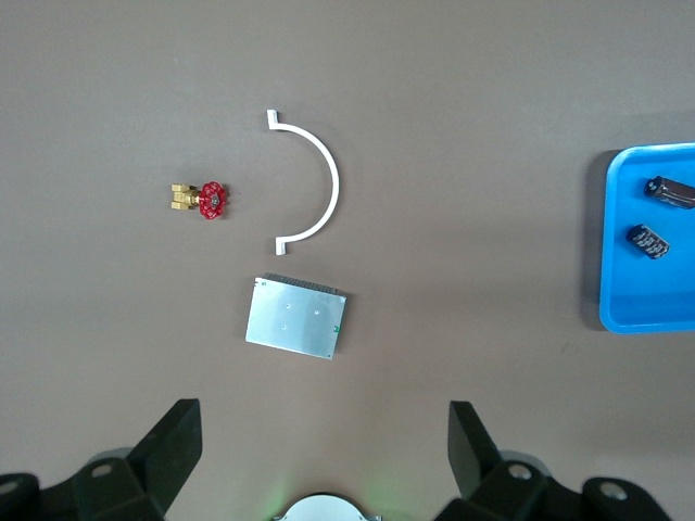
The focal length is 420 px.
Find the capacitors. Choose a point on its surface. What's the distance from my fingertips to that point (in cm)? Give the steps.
Where the fingertips would meet: at (324, 424), depth ≈ 16.4 cm
Capacitors: at (649, 242), depth ≈ 57.3 cm
Ahead = object depth - fingertip depth = 57.3 - 16.4 = 40.9 cm
Right of the fingertips ≈ 42.1 cm
Down from the fingertips ≈ -9.3 cm
Straight-line distance = √(ahead² + right² + down²) = √(40.9² + 42.1² + (-9.3)²) = 59.4 cm
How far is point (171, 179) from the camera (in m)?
0.605
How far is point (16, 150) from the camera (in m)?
0.600
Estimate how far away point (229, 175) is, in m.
0.601
